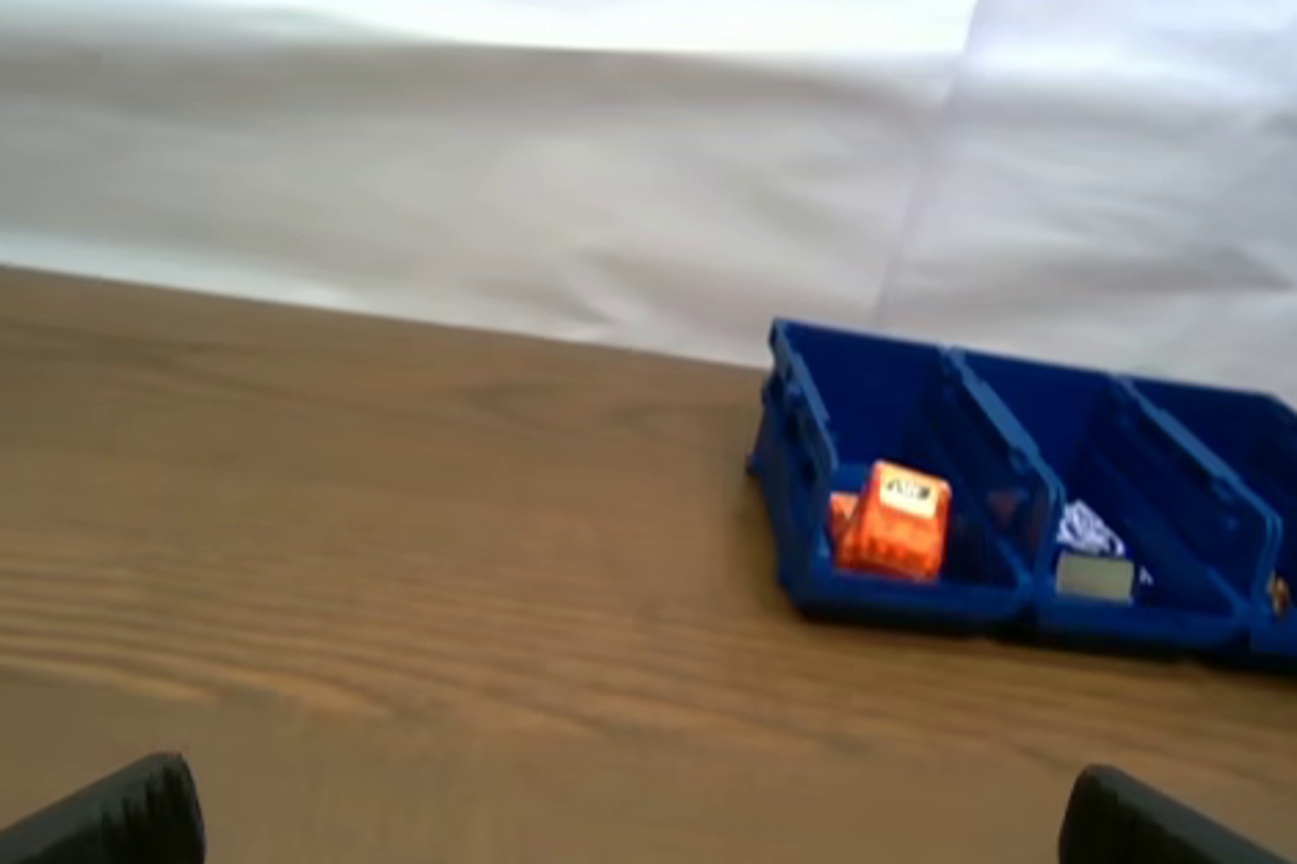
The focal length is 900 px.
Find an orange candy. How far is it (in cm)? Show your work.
Position in the image: (892, 539)
Opposite edges: (853, 513), (948, 529)
Apparent size = sqrt((948 - 853)^2 + (529 - 513)^2) = 96 px
Actual size: about 4.2 cm
Distance = focal length * actual size / apparent size = 900 * 4.2 / 96 = 39.4 cm
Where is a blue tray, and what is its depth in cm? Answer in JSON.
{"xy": [1243, 503], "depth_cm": 38.8}
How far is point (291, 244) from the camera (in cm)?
57.3
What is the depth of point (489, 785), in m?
0.298
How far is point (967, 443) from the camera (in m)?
0.435
